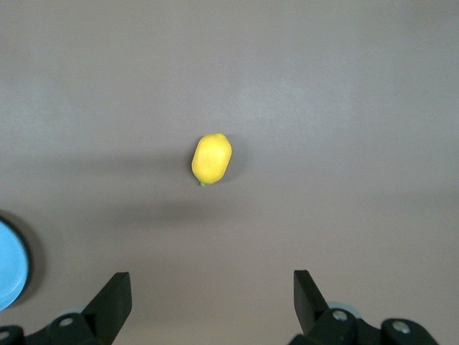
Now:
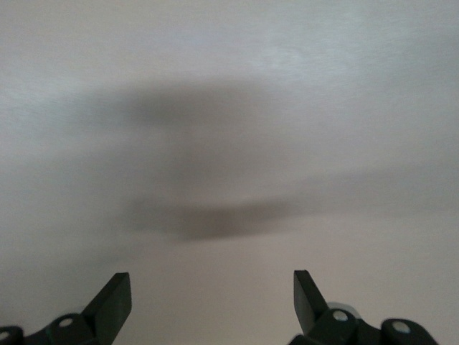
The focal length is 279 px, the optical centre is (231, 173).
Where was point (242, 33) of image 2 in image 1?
[198, 92]
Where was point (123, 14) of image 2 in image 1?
[150, 79]
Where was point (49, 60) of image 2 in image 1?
[113, 93]
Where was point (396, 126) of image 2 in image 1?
[261, 138]
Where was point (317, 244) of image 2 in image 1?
[227, 193]
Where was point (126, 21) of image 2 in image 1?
[150, 82]
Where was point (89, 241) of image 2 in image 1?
[111, 182]
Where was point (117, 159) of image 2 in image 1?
[135, 140]
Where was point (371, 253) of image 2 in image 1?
[253, 200]
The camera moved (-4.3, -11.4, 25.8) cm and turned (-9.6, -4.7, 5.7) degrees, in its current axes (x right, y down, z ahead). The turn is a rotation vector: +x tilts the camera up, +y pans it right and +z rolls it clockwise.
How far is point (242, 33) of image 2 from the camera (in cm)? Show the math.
Same point in image 1: (198, 92)
Lens distortion: small
Corrected for the turn = (198, 92) rotated by (9.6, 4.7, -5.7) degrees = (209, 42)
Parallax in x = 209 - 242 = -33 px
Pixels from centre = 209 - 231 = -22 px
Depth = (focal length · move right - pixels from centre · move ahead) / parallax = (279 · (-4.3) - (-22) · 25.8) / (-33) = (-1199.7 - (-567.6)) / (-33) = -632.1 / (-33) = 19.2 cm
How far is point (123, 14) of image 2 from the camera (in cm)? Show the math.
Same point in image 1: (150, 79)
Lens distortion: small
Corrected for the turn = (150, 79) rotated by (9.6, 4.7, -5.7) degrees = (158, 34)
Parallax in x = 158 - 123 = 35 px
Pixels from centre = 158 - 231 = -73 px
Depth = (focal length · move right - pixels from centre · move ahead) / parallax = (279 · (-4.3) - (-73) · 25.8) / 35 = (-1199.7 - (-1883.4)) / 35 = 683.7 / 35 = 19.5 cm
